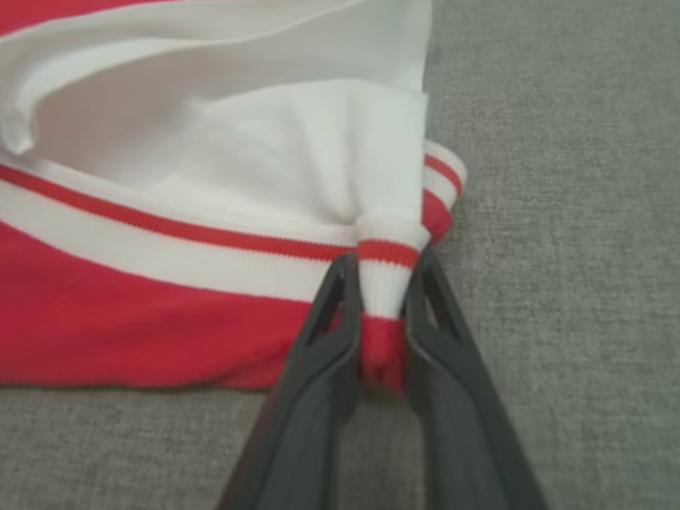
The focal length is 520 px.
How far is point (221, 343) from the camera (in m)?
0.10
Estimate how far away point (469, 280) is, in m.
0.11
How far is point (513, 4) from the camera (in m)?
0.17
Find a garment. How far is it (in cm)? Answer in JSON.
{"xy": [79, 212], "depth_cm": 11.6}
